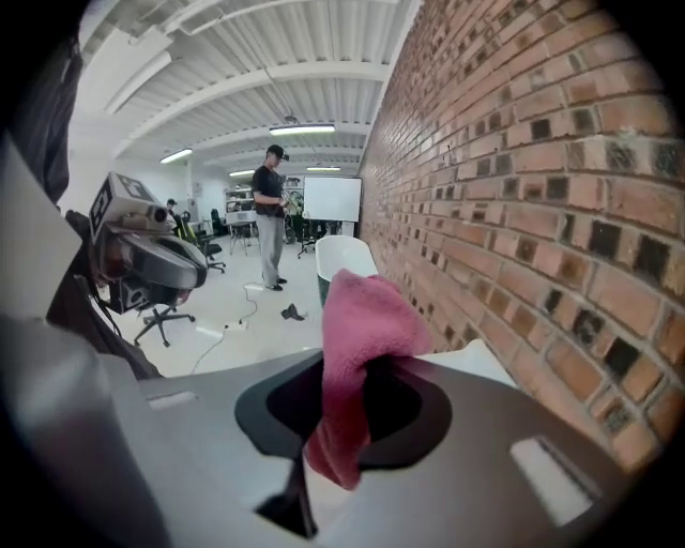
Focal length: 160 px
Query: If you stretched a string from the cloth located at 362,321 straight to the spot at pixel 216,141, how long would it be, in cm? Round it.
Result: About 523 cm
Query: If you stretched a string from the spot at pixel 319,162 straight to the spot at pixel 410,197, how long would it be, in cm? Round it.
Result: About 473 cm
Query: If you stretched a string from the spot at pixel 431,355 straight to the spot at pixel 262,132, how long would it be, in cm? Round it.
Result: About 456 cm
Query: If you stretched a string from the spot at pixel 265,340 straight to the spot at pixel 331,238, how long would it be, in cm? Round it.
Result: About 153 cm
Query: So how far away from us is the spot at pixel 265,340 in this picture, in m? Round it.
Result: About 1.31 m
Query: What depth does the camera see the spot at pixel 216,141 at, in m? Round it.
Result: About 2.74 m
